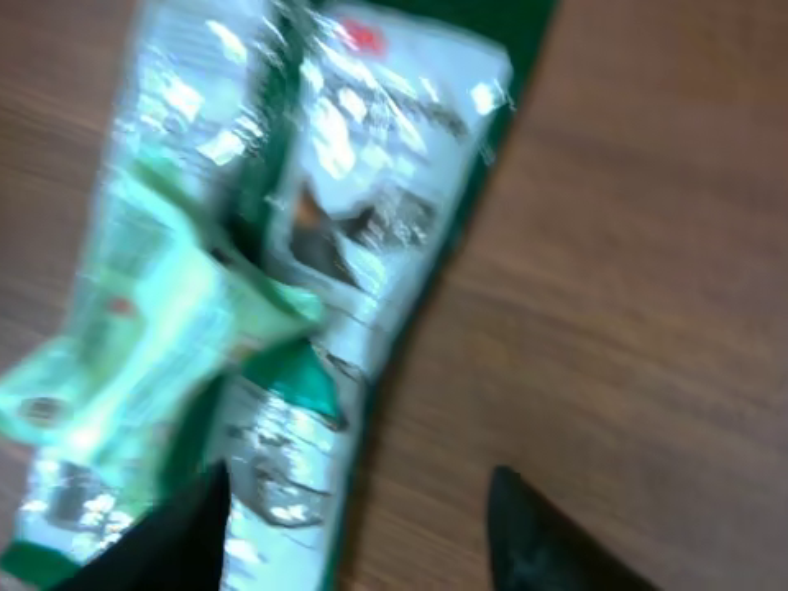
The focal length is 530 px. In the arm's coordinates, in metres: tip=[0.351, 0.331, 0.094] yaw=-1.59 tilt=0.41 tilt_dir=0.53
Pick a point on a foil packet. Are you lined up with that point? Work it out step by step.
Foil packet: at (332, 215)
Where the gripper would land: (419, 369)
Error right in the image ≈ -0.029 m
Error up in the image ≈ 0.054 m
Image right, in the arm's axes = (cos(yaw), sin(yaw)) = (cos(-1.59), sin(-1.59)) = (-0.019, -1.000)
Image up, in the arm's axes = (-sin(yaw), cos(yaw)) = (1.000, -0.019)
Move = error right * image right + error up * image up = -0.029 * (-0.019, -1.000) + 0.054 * (1.000, -0.019) = (0.055, 0.028) m
Goal = tip + move = (0.351, 0.331) + (0.055, 0.028) = (0.406, 0.359) m
Distance to move = sqrt(0.055^2 + 0.028^2) = 0.062 m
Lined up (within 0.02 m)? 0.062 >= 0.02, so no
